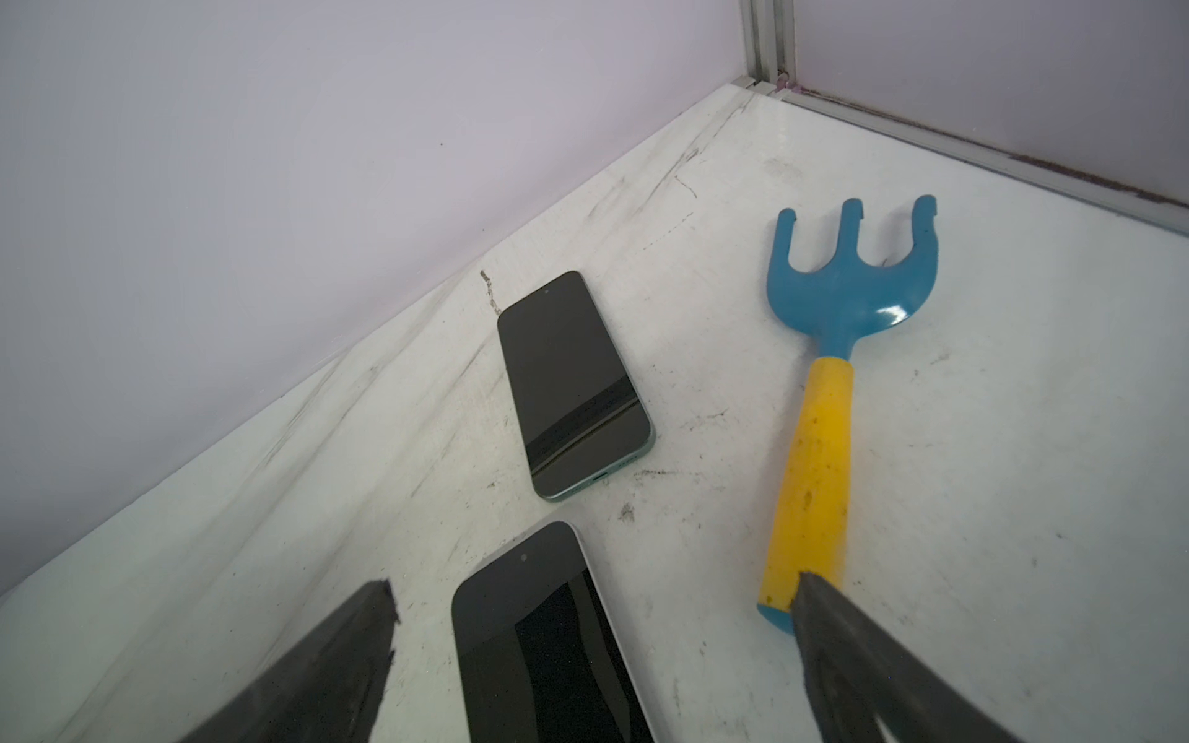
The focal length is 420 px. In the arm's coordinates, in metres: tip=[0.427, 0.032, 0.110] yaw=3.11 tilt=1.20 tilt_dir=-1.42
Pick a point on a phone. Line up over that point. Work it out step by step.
Phone: pixel (547, 679)
Spot straight below the gripper: (692, 658)
Gap right in the image ≈ -0.058 m
Gap up in the image ≈ -0.006 m
Image right, in the arm's axes = (cos(yaw), sin(yaw)) = (cos(3.11), sin(3.11)) = (-1.000, 0.032)
Image up, in the arm's axes = (-sin(yaw), cos(yaw)) = (-0.032, -1.000)
Move = gap right × image right + gap up × image up = -0.058 × (-1.000, 0.032) + (-0.006) × (-0.032, -1.000) = (0.058, 0.004) m
New position = tip + move = (0.427, 0.032) + (0.058, 0.004) = (0.485, 0.036) m
Distance to move = √(0.058² + 0.004²) = 0.058 m
Already lined up (within 0.02 m)? 0.058 ≥ 0.02, so no
